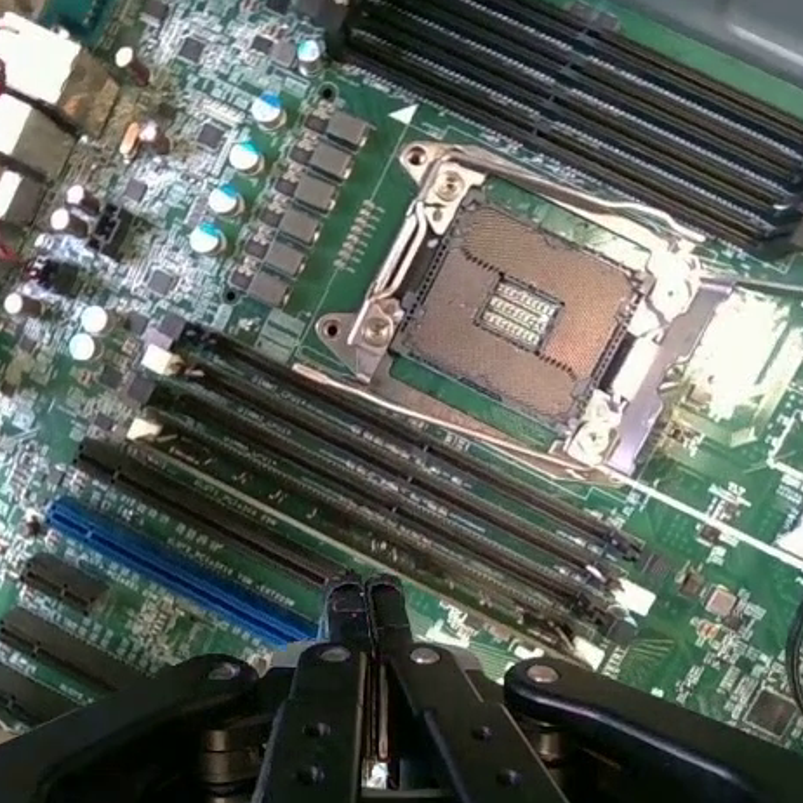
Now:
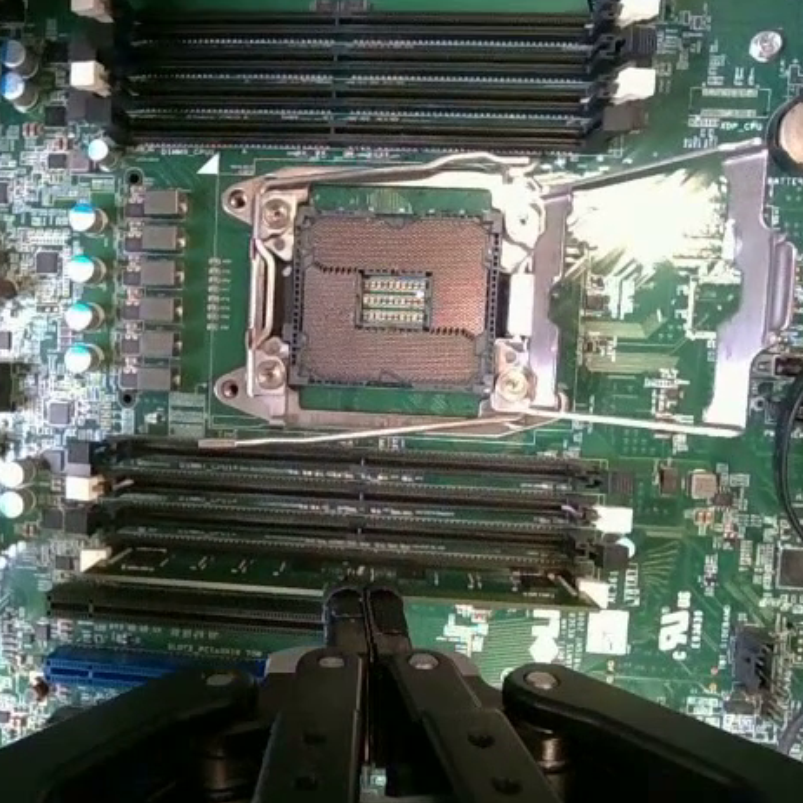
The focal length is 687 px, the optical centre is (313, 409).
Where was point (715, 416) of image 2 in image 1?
[791, 543]
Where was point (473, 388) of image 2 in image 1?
[555, 425]
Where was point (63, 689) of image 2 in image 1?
[53, 536]
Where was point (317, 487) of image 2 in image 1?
[371, 453]
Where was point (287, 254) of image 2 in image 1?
[441, 228]
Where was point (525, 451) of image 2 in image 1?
[574, 502]
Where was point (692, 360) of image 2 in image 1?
[761, 486]
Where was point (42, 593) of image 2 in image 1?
[72, 441]
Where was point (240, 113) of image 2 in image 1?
[454, 77]
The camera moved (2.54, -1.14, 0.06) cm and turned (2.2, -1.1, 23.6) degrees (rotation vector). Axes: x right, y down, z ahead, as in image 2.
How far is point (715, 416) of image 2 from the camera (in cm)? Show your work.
In image 1: (791, 543)
Lens distortion: small
Without the rotation = (791, 543) rotated by (-2.2, 1.1, -23.6) degrees = (831, 362)
Parallax in x = 831 - 715 = 116 px
Pixels from centre = 831 - 313 = 518 px
Depth = (focal length * move right - pixels from centre * move ahead) / parallax = (687 * 2.54 - 518 * 0.06) / 116 = (1744.98 - 31.08) / 116 = 1713.9 / 116 = 14.8 cm
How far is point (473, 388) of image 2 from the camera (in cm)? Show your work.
In image 1: (555, 425)
Lens distortion: small
Without the rotation = (555, 425) rotated by (-2.2, 1.1, -23.6) degrees = (561, 349)
Parallax in x = 561 - 473 = 88 px
Pixels from centre = 561 - 313 = 248 px
Depth = (focal length * move right - pixels from centre * move ahead) / parallax = (687 * 2.54 - 248 * 0.06) / 88 = (1744.98 - 14.88) / 88 = 1730.1 / 88 = 19.7 cm
